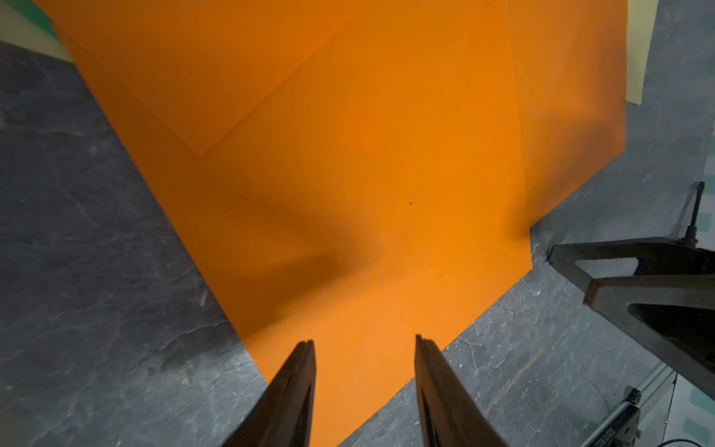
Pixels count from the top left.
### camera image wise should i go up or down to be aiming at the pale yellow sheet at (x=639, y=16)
up

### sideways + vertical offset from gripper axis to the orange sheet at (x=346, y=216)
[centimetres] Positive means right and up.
[-1, 4]

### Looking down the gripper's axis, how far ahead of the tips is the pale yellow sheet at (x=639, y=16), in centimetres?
20

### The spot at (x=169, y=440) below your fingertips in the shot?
yes

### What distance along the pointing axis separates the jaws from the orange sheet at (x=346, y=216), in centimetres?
4

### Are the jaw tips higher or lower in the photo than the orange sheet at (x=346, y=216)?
lower

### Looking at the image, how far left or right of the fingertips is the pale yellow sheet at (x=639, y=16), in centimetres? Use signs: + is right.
24

